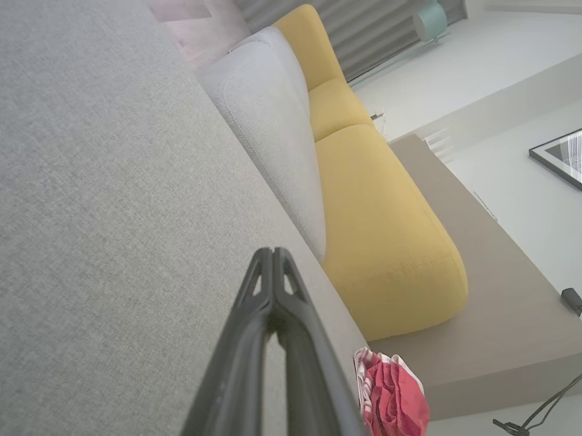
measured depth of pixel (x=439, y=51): 276.7 cm.
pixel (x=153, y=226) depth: 21.6 cm.
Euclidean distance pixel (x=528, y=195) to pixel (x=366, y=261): 115.2 cm.
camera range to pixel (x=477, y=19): 295.6 cm.
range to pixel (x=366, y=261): 86.2 cm.
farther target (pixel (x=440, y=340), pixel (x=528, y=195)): Pixel (x=528, y=195).
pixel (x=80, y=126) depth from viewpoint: 19.1 cm.
